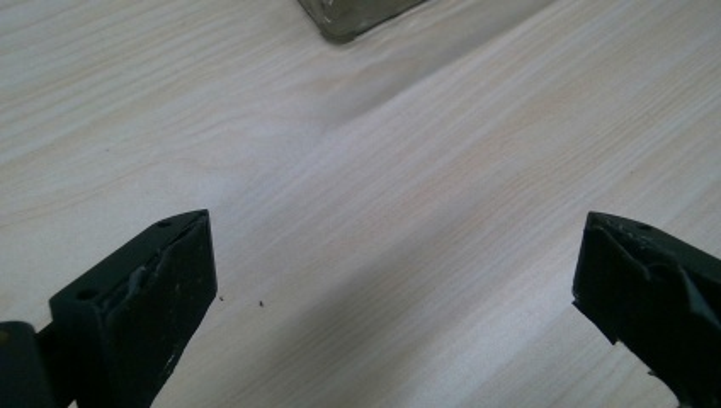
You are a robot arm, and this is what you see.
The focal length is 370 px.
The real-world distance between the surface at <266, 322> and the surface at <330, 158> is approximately 7 cm.
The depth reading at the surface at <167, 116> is 16 cm.
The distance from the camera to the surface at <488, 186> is 17 cm.
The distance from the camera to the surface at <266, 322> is 14 cm.
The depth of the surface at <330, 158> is 16 cm.
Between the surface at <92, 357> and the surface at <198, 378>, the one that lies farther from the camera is the surface at <198, 378>.
